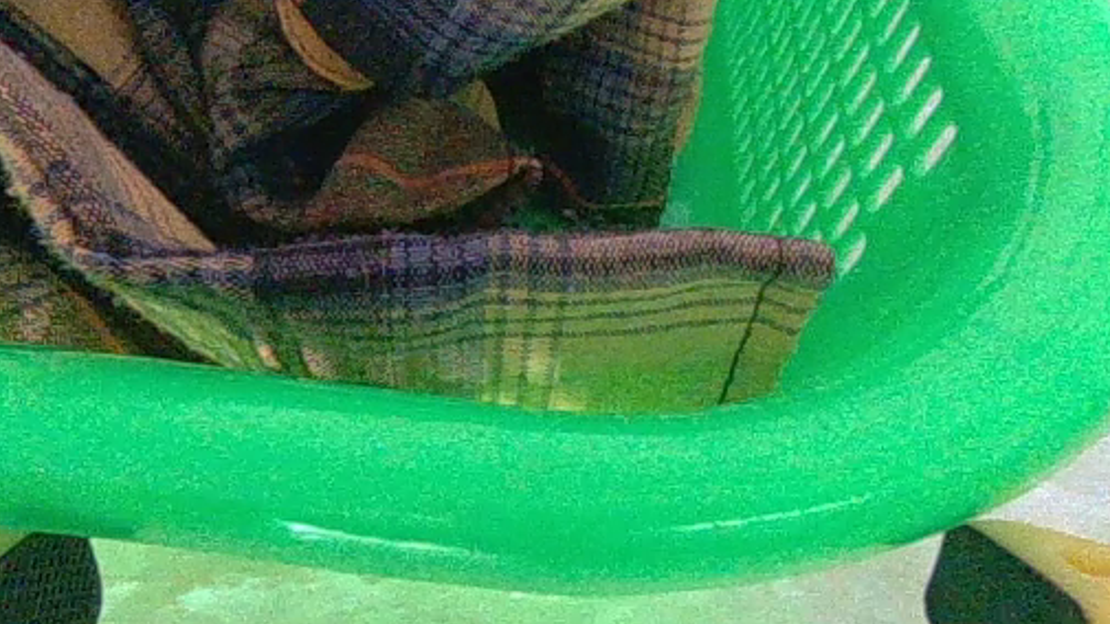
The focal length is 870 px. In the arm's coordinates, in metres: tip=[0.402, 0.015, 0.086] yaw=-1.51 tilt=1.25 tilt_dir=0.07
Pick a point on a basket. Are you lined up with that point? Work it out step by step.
Basket: at (524, 537)
Where the gripper would land, going straight down: (511, 508)
Offset right in the picture ≈ 0.002 m
Offset up in the picture ≈ -0.012 m
Picture right, in the arm's axes = (cos(yaw), sin(yaw)) = (cos(-1.51), sin(-1.51)) = (0.061, -0.998)
Picture up, in the arm's axes = (-sin(yaw), cos(yaw)) = (0.998, 0.061)
Move = offset right * picture right + offset up * picture up = 0.002 * (0.061, -0.998) + (-0.012) * (0.998, 0.061) = (-0.012, -0.003) m
New position = tip + move = (0.402, 0.015) + (-0.012, -0.003) = (0.390, 0.012) m
Distance to move = sqrt((-0.012)^2 + (-0.003)^2) = 0.012 m
Lined up (within 0.02 m)? 0.012 < 0.02, so yes
